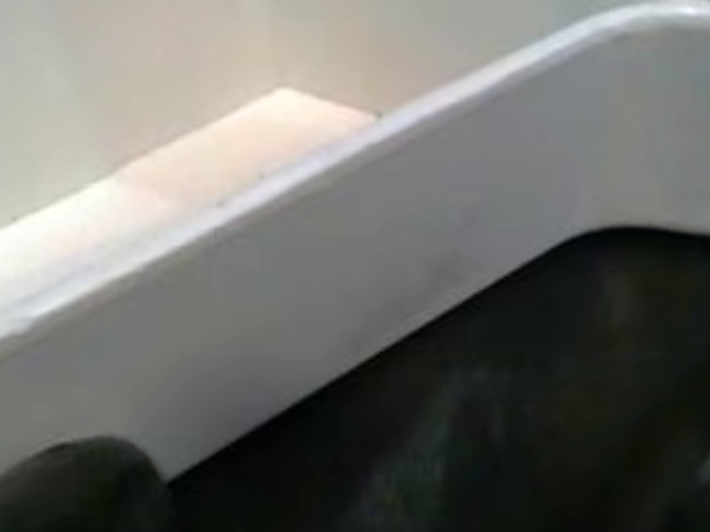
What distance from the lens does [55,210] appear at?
0.509 ft

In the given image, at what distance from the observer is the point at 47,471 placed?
3.21 inches

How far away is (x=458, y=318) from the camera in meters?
0.133

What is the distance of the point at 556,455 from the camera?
0.399 ft

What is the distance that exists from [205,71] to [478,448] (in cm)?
7.3

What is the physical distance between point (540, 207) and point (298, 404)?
39mm

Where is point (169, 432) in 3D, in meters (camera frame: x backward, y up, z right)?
(-0.107, -0.017, -0.019)

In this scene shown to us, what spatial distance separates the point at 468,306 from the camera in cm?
13.5

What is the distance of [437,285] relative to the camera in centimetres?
12.7

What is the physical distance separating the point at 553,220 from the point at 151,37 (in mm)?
63

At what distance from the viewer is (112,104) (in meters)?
0.153

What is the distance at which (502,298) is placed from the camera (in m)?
0.136

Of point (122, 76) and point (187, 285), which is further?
point (122, 76)

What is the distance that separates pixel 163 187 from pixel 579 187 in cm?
6.1

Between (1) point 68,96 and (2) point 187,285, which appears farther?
(1) point 68,96

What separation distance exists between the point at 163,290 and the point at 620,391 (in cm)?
6.3

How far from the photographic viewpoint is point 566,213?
0.444ft

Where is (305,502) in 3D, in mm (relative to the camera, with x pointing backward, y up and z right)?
(-116, -26, -5)

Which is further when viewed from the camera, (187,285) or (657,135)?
(657,135)

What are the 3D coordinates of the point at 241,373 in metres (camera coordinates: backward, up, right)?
(-0.109, -0.011, -0.012)

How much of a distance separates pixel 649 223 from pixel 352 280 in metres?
0.049
